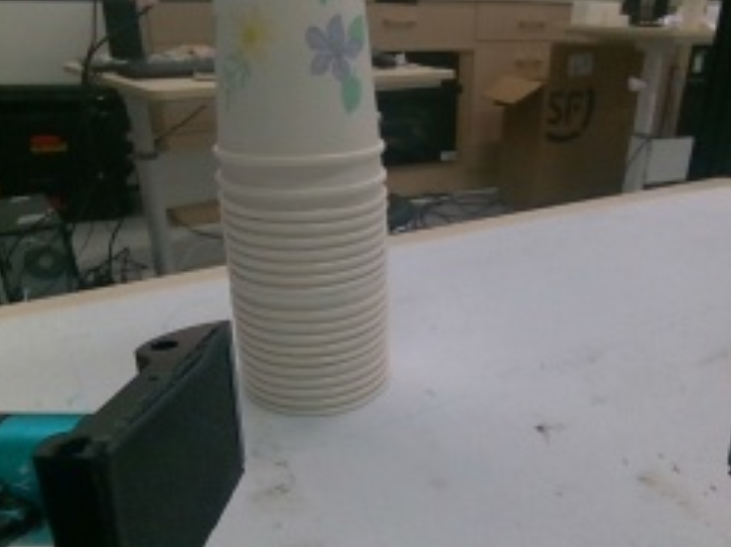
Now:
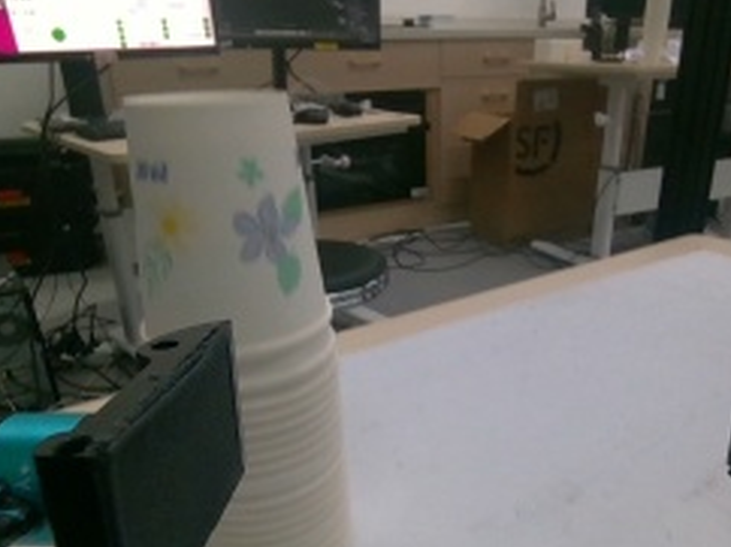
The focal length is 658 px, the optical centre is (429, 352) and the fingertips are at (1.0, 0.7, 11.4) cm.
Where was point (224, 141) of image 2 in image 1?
out of view
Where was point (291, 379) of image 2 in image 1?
[345, 193]
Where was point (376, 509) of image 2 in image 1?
[410, 357]
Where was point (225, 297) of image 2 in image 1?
[294, 111]
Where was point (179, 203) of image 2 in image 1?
[259, 15]
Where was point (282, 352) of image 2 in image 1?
[337, 167]
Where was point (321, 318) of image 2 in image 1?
[373, 147]
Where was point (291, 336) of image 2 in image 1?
[347, 154]
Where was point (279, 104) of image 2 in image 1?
out of view
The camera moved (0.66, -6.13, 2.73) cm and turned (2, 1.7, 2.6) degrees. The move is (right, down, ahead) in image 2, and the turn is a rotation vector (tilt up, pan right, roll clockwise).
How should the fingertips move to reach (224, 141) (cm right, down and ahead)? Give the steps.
In image 1: out of view, so can't triangulate
Depth by eye ≈ 19.9 cm
Right of the camera = (x - centre x) * depth / focal length = (224 - 429) * 19.9 / 658 = -6.2 cm
Down from the camera = (y - centre y) * depth / focal length = (141 - 352) * 19.9 / 658 = -6.4 cm
Offset = (right, down, depth) - fingertips = (-6.2, -6.4, 19.9) - (1.0, 0.7, 11.4) = (-7.2, -7.1, 8.5) cm
Would closing now pinch that exact spot? no
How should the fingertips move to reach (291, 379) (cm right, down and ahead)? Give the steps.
In image 1: (345, 193)
Lens distortion: small
With the camera's turn undone = (345, 193) rotated by (-2, -1.7, -2.6) degrees = (319, 221)
Shift in y = 221 - 379 = -158 px
Pixels from centre = 221 - 352 = -131 px
Depth = (focal length * move down - pixels from centre * move ahead) / shift = (658 * (-6.13) - (-131) * 2.73) / (-158) = (-4033.54 - (-357.63)) / (-158) = -3675.91 / (-158) = 23.3 cm
Right of the camera = (x - centre x) * depth / focal length = (291 - 429) * 23.3 / 658 = -4.9 cm
Down from the camera = (y - centre y) * depth / focal length = (379 - 352) * 23.3 / 658 = 1.0 cm
Offset = (right, down, depth) - fingertips = (-4.9, 1.0, 23.3) - (1.0, 0.7, 11.4) = (-5.9, 0.3, 11.9) cm
Would closing now pinch that exact spot? no
